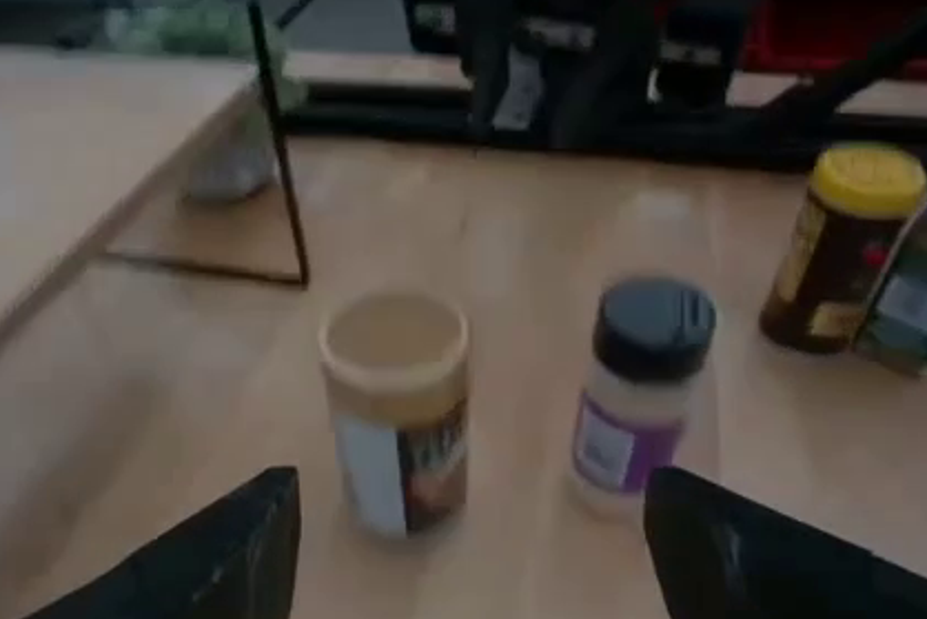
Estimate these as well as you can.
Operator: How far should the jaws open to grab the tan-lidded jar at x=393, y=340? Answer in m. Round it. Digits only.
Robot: 0.05
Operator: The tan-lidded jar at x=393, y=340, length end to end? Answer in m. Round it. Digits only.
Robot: 0.11
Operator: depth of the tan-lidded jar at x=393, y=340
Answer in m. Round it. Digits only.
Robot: 0.27
